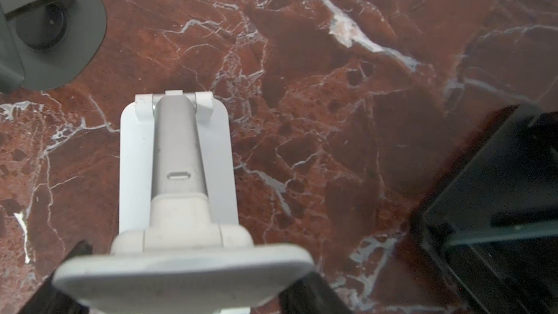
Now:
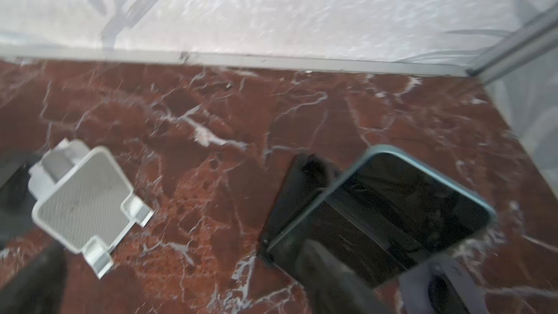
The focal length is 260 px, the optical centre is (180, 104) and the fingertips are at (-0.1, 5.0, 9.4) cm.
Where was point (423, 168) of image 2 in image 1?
out of view
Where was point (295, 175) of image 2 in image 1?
[506, 138]
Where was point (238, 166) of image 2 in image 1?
[396, 94]
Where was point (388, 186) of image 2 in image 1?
out of view
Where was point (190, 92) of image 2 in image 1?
out of view
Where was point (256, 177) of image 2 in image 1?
[426, 120]
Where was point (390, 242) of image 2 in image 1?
out of view
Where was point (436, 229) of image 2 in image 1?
out of view
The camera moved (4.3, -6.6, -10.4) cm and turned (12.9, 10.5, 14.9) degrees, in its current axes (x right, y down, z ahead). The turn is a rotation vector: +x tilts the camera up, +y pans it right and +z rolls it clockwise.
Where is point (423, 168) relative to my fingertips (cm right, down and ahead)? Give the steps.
Match in image 1: out of view, so can't triangulate
Depth by eye ~ 15.4 cm
Right of the camera ~ 14.4 cm
Down from the camera ~ 3.5 cm
Offset = (right, down, depth) - fingertips = (14.4, 3.5, 15.4) - (-0.1, 5.0, 9.4) = (14.5, -1.5, 6.0) cm
Is that point where the fingertips would close? no
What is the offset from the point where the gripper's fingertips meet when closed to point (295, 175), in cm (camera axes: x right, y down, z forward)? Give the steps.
Match in image 1: (506, 138)
Lens distortion: small
Corrected for the turn = (506, 138) rotated by (-12.9, -10.5, -14.9) degrees = (415, 120)
Shift in x = 415 - 295 = 120 px
Pixels from centre = 415 - 180 = 235 px
Depth = (focal length * move right - pixels from centre * move ahead) / shift = (260 * 4.3 - 235 * (-10.4)) / 120 = (1118 - (-2444)) / 120 = 3562 / 120 = 29.7 cm
Right of the camera ~ 13.2 cm
Down from the camera ~ 7.5 cm
Offset = (right, down, depth) - fingertips = (13.2, 7.5, 29.7) - (-0.1, 5.0, 9.4) = (13.3, 2.5, 20.3) cm
Is that point where the fingertips would close? no
